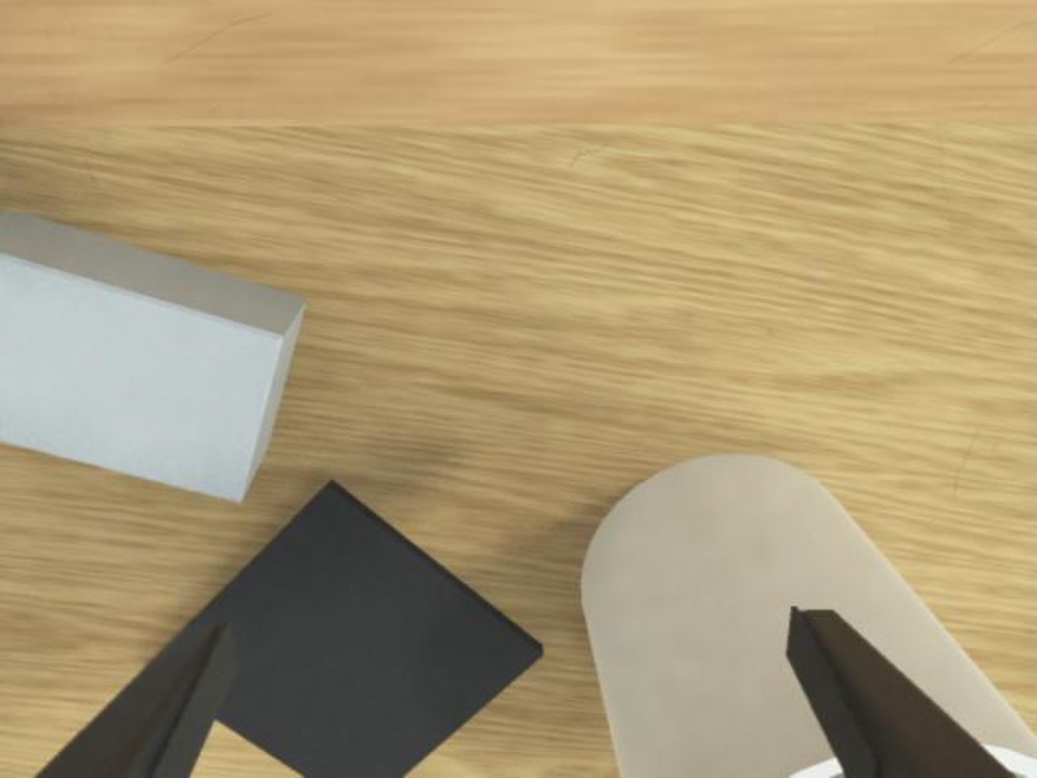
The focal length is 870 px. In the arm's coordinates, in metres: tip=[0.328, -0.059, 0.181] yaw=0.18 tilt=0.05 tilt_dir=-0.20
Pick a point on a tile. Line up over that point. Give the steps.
Tile: at (357, 645)
Spot straight below the gripper: (488, 369)
Offset right in the picture ≈ -0.035 m
Offset up in the picture ≈ -0.072 m
Picture right, in the arm's axes = (cos(yaw), sin(yaw)) = (cos(0.18), sin(0.18)) = (0.984, 0.179)
Picture up, in the arm's axes = (-sin(yaw), cos(yaw)) = (-0.179, 0.984)
Move = offset right × picture right + offset up × picture up = -0.035 × (0.984, 0.179) + (-0.072) × (-0.179, 0.984) = (-0.022, -0.077) m
New position = tip + move = (0.328, -0.059) + (-0.022, -0.077) = (0.306, -0.136) m
Length of the move = √((-0.022)² + (-0.077)²) = 0.080 m
Lined up already (within 0.02 m)? 0.080 ≥ 0.02, so no
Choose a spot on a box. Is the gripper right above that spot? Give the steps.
Box: at (138, 359)
Spot straight below the gripper: (488, 369)
Offset right in the picture ≈ -0.068 m
Offset up in the picture ≈ 0.014 m
Picture right, in the arm's axes = (cos(yaw), sin(yaw)) = (cos(0.18), sin(0.18)) = (0.984, 0.179)
Picture up, in the arm's axes = (-sin(yaw), cos(yaw)) = (-0.179, 0.984)
Move = offset right × picture right + offset up × picture up = -0.068 × (0.984, 0.179) + 0.014 × (-0.179, 0.984) = (-0.069, 0.002) m
New position = tip + move = (0.328, -0.059) + (-0.069, 0.002) = (0.259, -0.057) m
Length of the move = √((-0.069)² + 0.002²) = 0.069 m
Lined up (within 0.02 m)? 0.069 ≥ 0.02, so no
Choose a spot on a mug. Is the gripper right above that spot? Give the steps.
Mug: at (721, 624)
Spot straight below the gripper: (488, 369)
Offset right in the picture ≈ 0.039 m
Offset up in the picture ≈ -0.030 m
Picture right, in the arm's axes = (cos(yaw), sin(yaw)) = (cos(0.18), sin(0.18)) = (0.984, 0.179)
Picture up, in the arm's axes = (-sin(yaw), cos(yaw)) = (-0.179, 0.984)
Move = offset right × picture right + offset up × picture up = 0.039 × (0.984, 0.179) + (-0.030) × (-0.179, 0.984) = (0.044, -0.023) m
New position = tip + move = (0.328, -0.059) + (0.044, -0.023) = (0.372, -0.082) m
Length of the move = √(0.044² + (-0.023)²) = 0.050 m
Lined up (within 0.02 m)? 0.050 ≥ 0.02, so no
